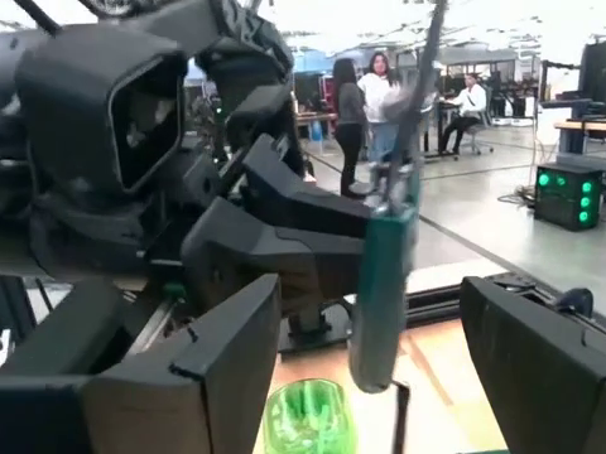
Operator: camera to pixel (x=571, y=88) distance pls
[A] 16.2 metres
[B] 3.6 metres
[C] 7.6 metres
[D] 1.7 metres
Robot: B
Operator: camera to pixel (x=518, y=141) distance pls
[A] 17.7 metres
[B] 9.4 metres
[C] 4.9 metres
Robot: C
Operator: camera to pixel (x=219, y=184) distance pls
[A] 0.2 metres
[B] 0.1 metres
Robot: A
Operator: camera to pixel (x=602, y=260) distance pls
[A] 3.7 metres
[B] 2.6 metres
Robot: B
